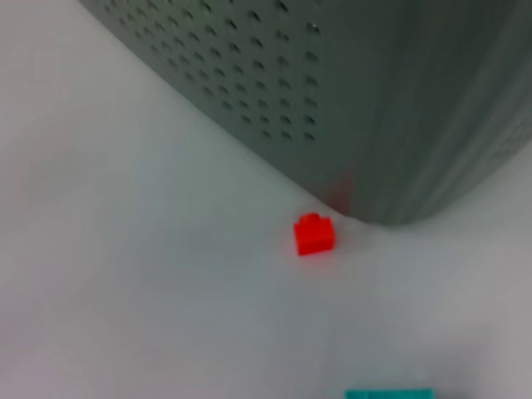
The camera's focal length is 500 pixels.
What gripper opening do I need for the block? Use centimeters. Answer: 1.6
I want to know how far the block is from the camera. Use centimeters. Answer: 21.1
